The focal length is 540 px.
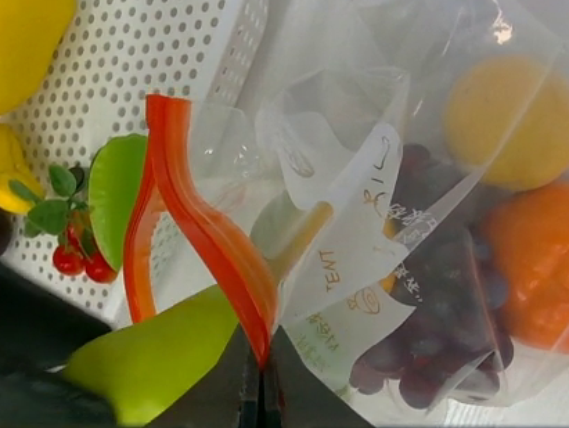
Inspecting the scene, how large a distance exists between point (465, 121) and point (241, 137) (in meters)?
0.130

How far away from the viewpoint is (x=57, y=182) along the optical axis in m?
0.365

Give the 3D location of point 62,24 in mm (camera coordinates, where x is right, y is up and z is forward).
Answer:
(-157, 133, 388)

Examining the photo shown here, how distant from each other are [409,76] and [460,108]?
0.041 m

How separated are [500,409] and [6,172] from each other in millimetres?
370

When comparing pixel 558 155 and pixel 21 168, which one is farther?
pixel 21 168

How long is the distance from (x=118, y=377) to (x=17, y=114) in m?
0.346

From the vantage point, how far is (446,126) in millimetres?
298

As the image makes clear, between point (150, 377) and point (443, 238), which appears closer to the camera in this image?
point (150, 377)

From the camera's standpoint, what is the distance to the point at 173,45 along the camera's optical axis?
379 millimetres

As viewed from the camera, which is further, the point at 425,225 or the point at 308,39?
the point at 308,39

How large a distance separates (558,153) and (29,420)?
0.256m

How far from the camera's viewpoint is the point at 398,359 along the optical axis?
0.278 m

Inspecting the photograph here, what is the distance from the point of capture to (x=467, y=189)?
10.94 inches

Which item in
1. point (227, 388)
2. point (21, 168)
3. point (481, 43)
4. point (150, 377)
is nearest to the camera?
point (227, 388)

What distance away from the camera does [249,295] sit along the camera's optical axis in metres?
0.115

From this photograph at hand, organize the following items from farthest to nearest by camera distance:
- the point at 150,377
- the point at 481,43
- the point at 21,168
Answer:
the point at 21,168 > the point at 481,43 > the point at 150,377

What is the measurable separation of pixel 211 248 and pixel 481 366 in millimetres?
208

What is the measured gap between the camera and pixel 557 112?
0.274 m

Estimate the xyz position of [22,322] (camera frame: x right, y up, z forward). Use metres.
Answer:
(-0.082, -0.034, 0.165)

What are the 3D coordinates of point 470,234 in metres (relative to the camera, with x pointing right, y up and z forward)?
(0.095, -0.011, 0.280)

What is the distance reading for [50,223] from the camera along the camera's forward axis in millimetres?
370

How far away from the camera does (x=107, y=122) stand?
1.320ft
